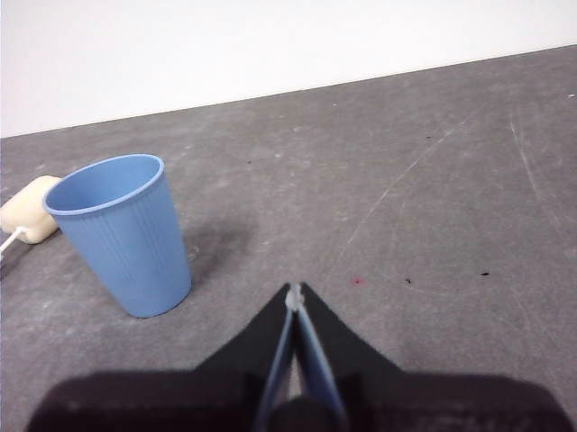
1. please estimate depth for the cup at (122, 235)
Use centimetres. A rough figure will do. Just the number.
25
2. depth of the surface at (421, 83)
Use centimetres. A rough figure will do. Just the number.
64
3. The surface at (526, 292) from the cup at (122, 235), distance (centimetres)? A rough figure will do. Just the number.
26
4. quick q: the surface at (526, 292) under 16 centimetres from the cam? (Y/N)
N
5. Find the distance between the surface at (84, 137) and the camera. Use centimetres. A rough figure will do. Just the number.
75
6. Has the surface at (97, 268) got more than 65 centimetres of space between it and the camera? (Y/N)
N
